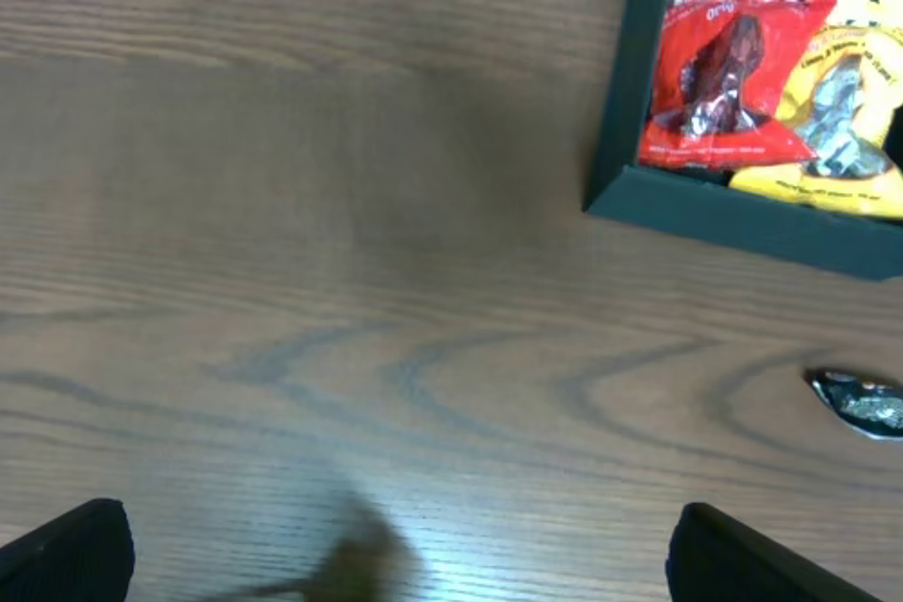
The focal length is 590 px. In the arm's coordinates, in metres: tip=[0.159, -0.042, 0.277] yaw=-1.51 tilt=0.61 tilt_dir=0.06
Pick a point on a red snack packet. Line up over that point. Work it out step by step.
Red snack packet: pixel (734, 46)
Spot straight below the gripper: (391, 448)
Error right in the image ≈ 0.201 m
Error up in the image ≈ 0.239 m
Image right, in the arm's axes = (cos(yaw), sin(yaw)) = (cos(-1.51), sin(-1.51)) = (0.061, -0.998)
Image up, in the arm's axes = (-sin(yaw), cos(yaw)) = (0.998, 0.061)
Move = error right × image right + error up × image up = 0.201 × (0.061, -0.998) + 0.239 × (0.998, 0.061) = (0.251, -0.186) m
New position = tip + move = (0.159, -0.042) + (0.251, -0.186) = (0.410, -0.228) m
Distance to move = √(0.251² + (-0.186)²) = 0.312 m
Lined up already (within 0.02 m)? 0.312 ≥ 0.02, so no
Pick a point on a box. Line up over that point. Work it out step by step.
Box: pixel (873, 250)
Spot straight below the gripper: (391, 448)
Error right in the image ≈ 0.288 m
Error up in the image ≈ 0.121 m
Image right, in the arm's axes = (cos(yaw), sin(yaw)) = (cos(-1.51), sin(-1.51)) = (0.061, -0.998)
Image up, in the arm's axes = (-sin(yaw), cos(yaw)) = (0.998, 0.061)
Move = error right × image right + error up × image up = 0.288 × (0.061, -0.998) + 0.121 × (0.998, 0.061) = (0.138, -0.280) m
New position = tip + move = (0.159, -0.042) + (0.138, -0.280) = (0.297, -0.322) m
Distance to move = √(0.138² + (-0.280)²) = 0.312 m
Lined up already (within 0.02 m)? 0.312 ≥ 0.02, so no
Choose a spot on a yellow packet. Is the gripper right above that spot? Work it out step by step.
Yellow packet: pixel (865, 64)
Spot straight below the gripper: (391, 448)
Error right in the image ≈ 0.291 m
Error up in the image ≈ 0.239 m
Image right, in the arm's axes = (cos(yaw), sin(yaw)) = (cos(-1.51), sin(-1.51)) = (0.061, -0.998)
Image up, in the arm's axes = (-sin(yaw), cos(yaw)) = (0.998, 0.061)
Move = error right × image right + error up × image up = 0.291 × (0.061, -0.998) + 0.239 × (0.998, 0.061) = (0.256, -0.276) m
New position = tip + move = (0.159, -0.042) + (0.256, -0.276) = (0.415, -0.318) m
Distance to move = √(0.256² + (-0.276)²) = 0.376 m
Lined up (within 0.02 m)? 0.376 ≥ 0.02, so no
